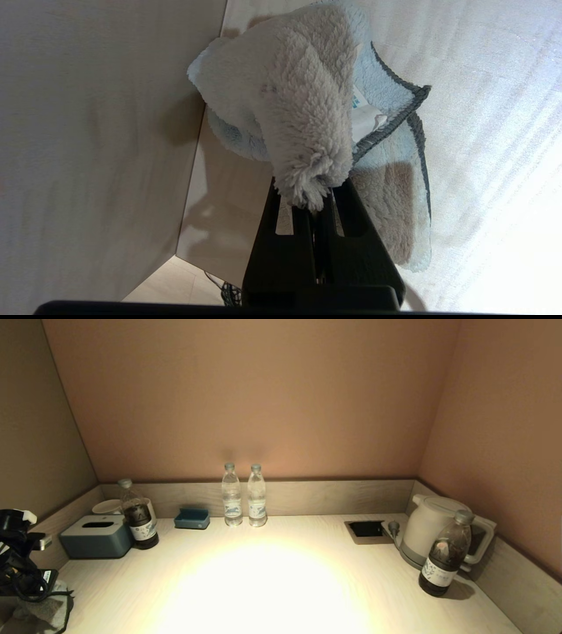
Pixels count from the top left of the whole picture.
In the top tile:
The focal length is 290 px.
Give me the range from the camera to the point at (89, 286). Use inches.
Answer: Its depth is about 5.9in.
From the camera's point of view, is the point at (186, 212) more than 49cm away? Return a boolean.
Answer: False
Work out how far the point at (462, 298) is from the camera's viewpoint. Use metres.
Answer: Estimated at 0.175m.
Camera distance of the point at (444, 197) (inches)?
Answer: 6.4in from the camera.
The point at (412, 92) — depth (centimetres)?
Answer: Approximately 15.0cm.
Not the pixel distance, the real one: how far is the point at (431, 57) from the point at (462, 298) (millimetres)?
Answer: Approximately 147mm.
